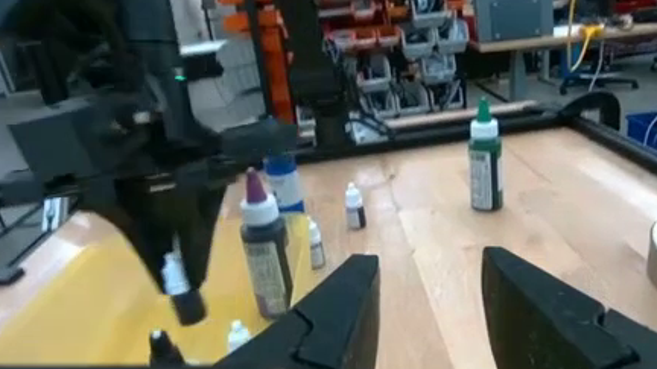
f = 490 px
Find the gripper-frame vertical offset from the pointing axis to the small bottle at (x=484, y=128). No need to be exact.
7 cm down
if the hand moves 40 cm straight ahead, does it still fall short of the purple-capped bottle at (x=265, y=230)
no
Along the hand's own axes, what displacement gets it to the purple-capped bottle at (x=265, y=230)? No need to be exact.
10 cm to the left, 10 cm down, 22 cm forward
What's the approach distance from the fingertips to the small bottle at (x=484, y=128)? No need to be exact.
40 cm
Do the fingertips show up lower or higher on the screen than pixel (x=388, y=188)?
lower
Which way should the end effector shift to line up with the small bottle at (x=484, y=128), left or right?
right
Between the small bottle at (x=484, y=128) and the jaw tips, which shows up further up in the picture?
the small bottle at (x=484, y=128)
